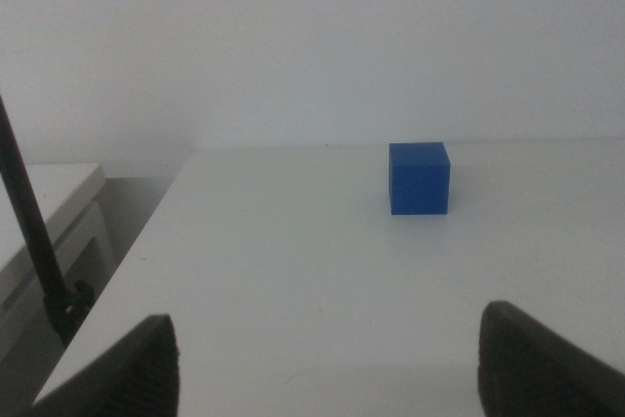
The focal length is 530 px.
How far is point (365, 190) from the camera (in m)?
0.531
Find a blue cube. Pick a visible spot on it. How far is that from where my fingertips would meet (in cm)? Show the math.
Where the fingertips would meet: pixel (337, 342), depth ~ 11.9 cm
Blue cube: pixel (417, 159), depth ~ 45.9 cm
Ahead = object depth - fingertip depth = 45.9 - 11.9 = 34.0 cm
Right of the fingertips ~ 8.0 cm
Down from the fingertips ~ -7.6 cm
Straight-line distance = sqrt(ahead**2 + right**2 + down**2) = sqrt(34.0**2 + 8.0**2 + (-7.6)**2) = 35.7 cm
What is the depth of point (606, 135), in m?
0.600
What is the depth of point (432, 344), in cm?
34.1
